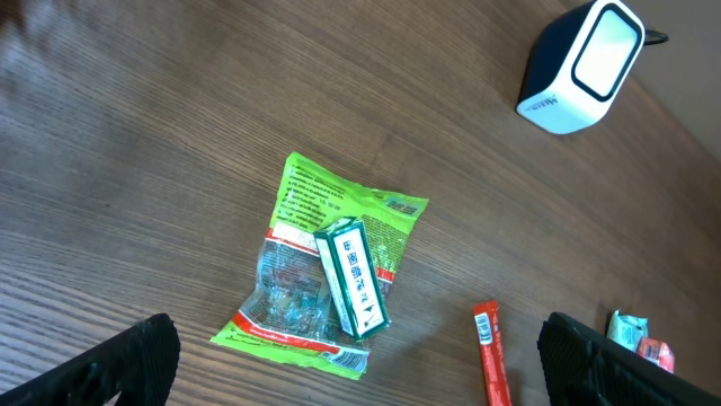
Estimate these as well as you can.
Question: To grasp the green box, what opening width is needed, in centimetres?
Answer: 3.8

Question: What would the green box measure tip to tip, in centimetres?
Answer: 9.7

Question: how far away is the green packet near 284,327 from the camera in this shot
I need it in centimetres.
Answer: 28.2

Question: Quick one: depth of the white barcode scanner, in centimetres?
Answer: 37.2

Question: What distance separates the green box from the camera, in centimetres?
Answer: 28.4

